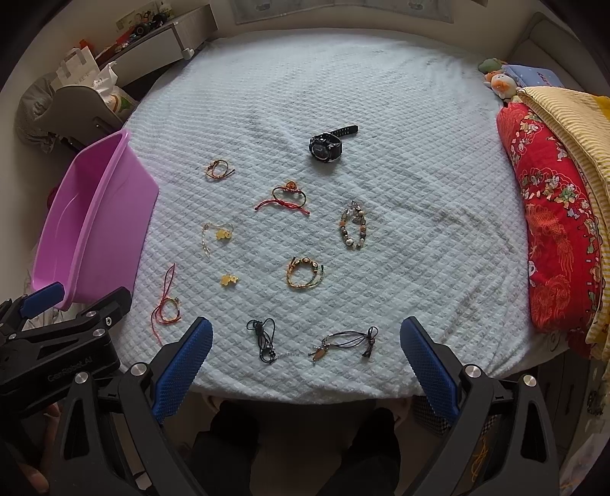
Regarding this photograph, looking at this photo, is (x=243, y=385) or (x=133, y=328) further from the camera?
(x=133, y=328)

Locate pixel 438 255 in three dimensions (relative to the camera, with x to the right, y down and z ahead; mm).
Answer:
(243, -10, 383)

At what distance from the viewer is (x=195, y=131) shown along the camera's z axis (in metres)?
0.521

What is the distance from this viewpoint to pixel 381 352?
0.343 meters

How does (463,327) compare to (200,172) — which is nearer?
(463,327)

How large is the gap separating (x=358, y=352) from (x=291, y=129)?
0.490m

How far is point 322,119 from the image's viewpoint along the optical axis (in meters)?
0.497

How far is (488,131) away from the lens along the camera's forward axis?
0.480m

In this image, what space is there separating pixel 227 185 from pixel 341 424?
0.901 meters

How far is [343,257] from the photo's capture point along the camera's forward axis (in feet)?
1.292

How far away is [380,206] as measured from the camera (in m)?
0.419

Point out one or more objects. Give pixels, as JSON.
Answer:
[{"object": "blue box", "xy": [534, 76]}]

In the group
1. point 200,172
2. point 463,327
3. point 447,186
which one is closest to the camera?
point 463,327

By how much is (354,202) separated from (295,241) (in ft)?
0.428

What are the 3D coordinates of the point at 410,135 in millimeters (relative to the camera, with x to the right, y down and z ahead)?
(252, -302, 472)

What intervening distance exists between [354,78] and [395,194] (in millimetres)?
457

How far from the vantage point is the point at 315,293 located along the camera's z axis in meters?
0.378

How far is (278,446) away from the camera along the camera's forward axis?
0.724 metres
